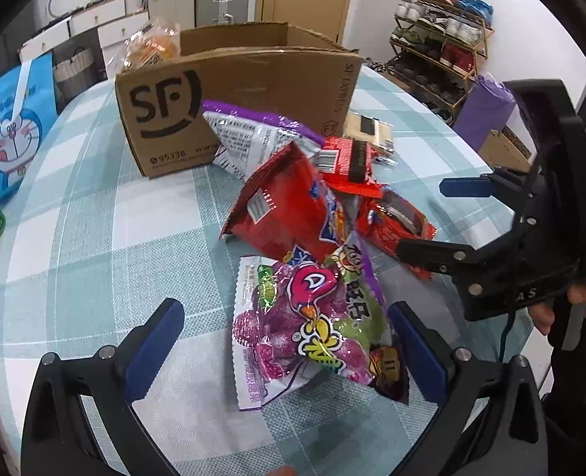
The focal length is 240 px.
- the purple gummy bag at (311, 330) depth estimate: 4.0 in
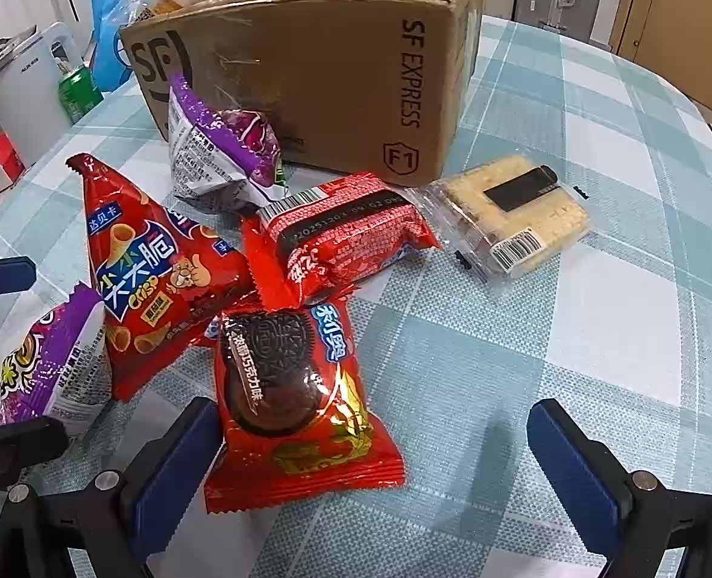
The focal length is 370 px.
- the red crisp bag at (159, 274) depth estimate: 4.8 in
